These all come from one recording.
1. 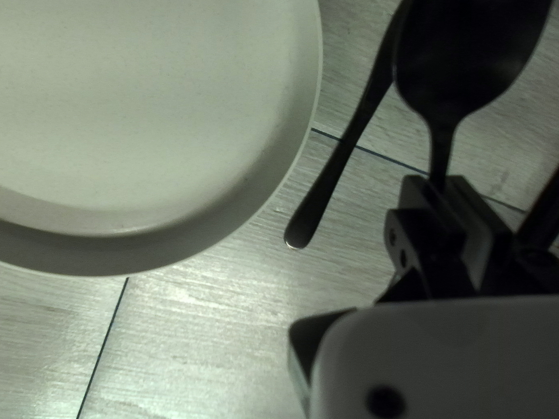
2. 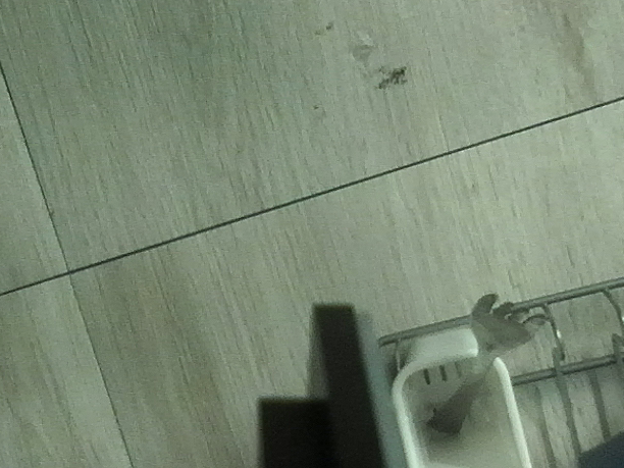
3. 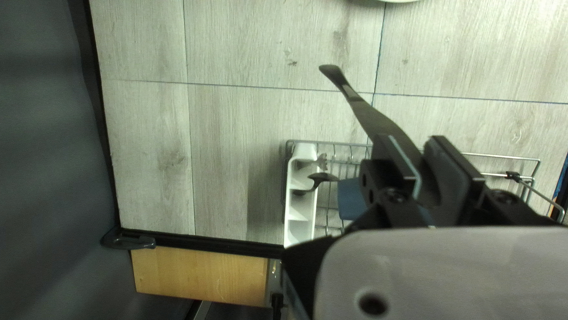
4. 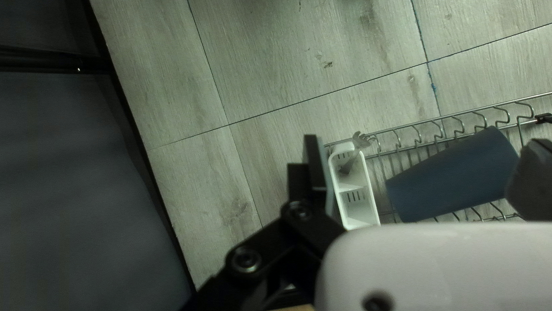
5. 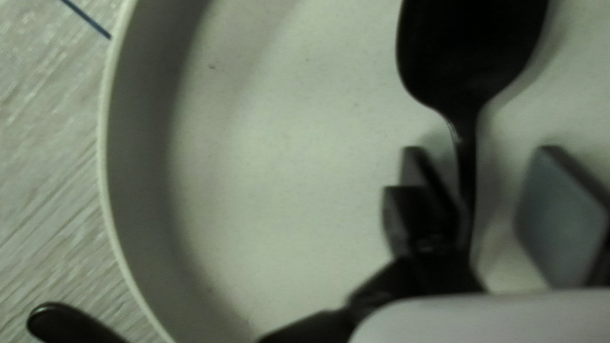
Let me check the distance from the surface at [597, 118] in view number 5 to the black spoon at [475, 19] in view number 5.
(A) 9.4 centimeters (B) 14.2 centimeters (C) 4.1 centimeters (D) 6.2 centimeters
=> (D)
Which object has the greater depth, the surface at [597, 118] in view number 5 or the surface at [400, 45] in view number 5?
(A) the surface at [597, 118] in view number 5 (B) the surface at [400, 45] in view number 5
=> (A)
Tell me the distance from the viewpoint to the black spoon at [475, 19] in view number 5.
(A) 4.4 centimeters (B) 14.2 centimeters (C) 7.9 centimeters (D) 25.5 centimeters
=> (B)
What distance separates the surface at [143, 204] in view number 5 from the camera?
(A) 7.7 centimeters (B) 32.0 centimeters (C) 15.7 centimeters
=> (C)
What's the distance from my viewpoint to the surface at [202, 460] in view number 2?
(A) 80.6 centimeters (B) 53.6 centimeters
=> (B)
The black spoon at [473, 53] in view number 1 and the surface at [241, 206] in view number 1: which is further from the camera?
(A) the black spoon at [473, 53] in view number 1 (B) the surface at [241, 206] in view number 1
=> (B)
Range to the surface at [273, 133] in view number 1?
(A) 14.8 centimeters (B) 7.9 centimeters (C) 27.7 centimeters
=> (C)
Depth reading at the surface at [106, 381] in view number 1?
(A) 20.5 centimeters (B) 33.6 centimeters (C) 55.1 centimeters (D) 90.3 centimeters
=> (B)
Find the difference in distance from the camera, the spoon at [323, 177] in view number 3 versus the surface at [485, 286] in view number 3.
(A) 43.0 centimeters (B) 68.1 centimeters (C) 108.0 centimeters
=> (A)
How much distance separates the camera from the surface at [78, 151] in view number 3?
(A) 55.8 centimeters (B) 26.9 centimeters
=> (A)
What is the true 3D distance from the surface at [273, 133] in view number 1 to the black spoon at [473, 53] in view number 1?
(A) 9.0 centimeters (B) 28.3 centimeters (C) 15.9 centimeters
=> (C)
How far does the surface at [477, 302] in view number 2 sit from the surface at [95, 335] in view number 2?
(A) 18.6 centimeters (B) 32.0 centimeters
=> (A)
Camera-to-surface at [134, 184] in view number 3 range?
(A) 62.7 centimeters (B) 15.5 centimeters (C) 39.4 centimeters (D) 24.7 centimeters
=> (A)
